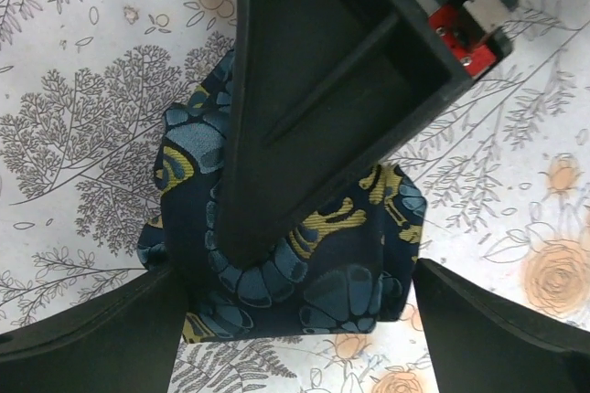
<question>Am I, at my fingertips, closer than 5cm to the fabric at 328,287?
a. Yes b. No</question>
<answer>a. Yes</answer>
